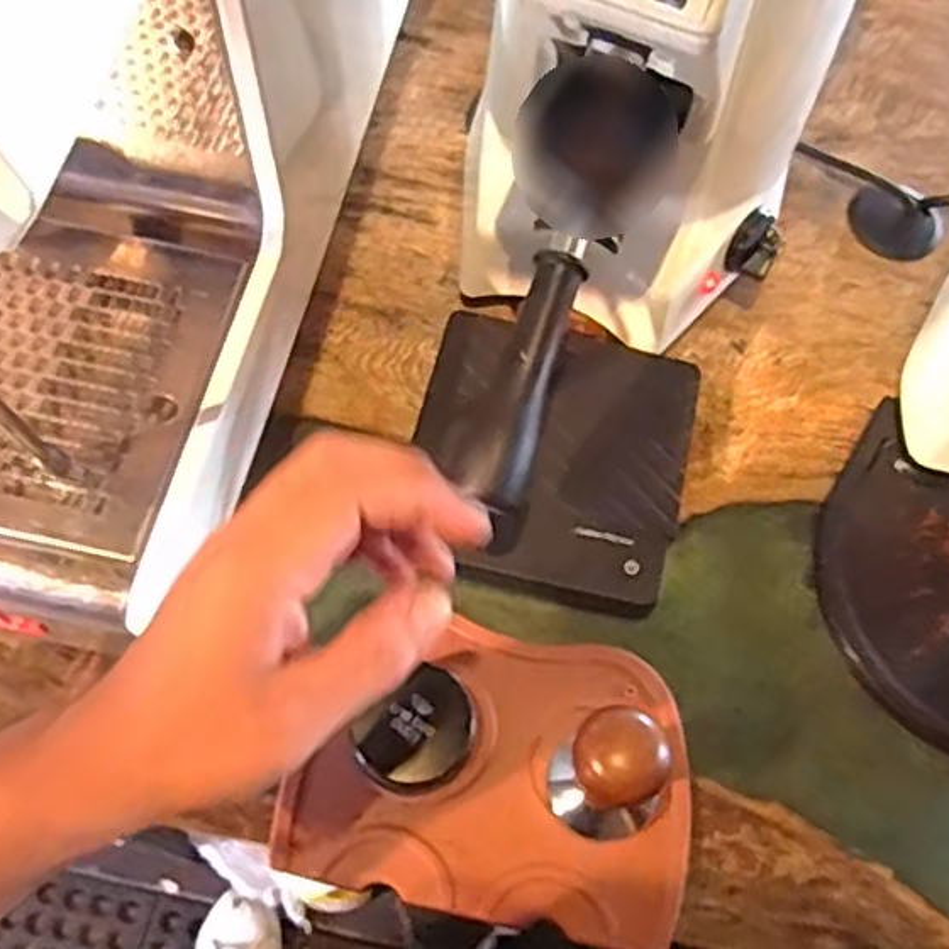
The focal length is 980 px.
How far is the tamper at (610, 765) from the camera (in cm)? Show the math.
Opposite edges: (609, 707), (609, 841)
True size ≈ 6.5 cm
Size in the image = 841 - 707 = 134 px
Depth = focal length * true size / size in the image = 980 * 6.5 / 134 = 47.5 cm
